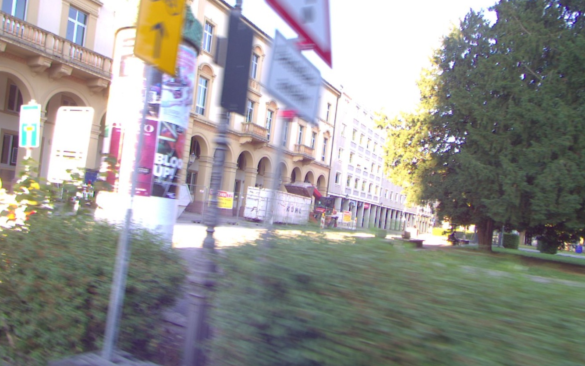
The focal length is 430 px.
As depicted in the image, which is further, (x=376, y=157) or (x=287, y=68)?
(x=376, y=157)

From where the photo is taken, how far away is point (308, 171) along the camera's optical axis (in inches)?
1956

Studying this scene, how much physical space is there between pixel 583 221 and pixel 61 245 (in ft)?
54.5

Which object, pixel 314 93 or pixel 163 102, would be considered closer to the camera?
pixel 314 93

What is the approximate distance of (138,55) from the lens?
2.56 meters

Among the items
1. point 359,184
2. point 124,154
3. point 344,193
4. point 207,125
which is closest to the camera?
point 124,154

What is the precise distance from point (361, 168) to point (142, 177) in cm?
5661

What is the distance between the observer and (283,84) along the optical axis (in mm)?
2107

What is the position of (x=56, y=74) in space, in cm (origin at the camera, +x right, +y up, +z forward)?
(-1192, 525, 2193)

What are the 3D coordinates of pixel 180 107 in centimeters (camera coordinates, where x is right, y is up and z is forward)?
(-191, 122, 738)

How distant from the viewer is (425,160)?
30.4 meters

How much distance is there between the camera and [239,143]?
124 feet

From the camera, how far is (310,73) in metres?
2.27

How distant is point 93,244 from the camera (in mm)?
3440

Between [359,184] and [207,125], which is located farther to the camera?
[359,184]

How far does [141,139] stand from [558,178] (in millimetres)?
12972

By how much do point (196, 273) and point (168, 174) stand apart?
5.74 feet

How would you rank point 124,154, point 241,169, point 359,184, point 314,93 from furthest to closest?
point 359,184 → point 241,169 → point 124,154 → point 314,93

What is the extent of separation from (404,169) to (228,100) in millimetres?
28210

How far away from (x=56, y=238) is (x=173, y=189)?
12.8ft

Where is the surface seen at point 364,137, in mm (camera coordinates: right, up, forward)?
(10288, 6124, 62485)

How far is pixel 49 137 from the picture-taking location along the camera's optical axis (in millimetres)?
26453

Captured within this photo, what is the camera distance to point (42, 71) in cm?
2135
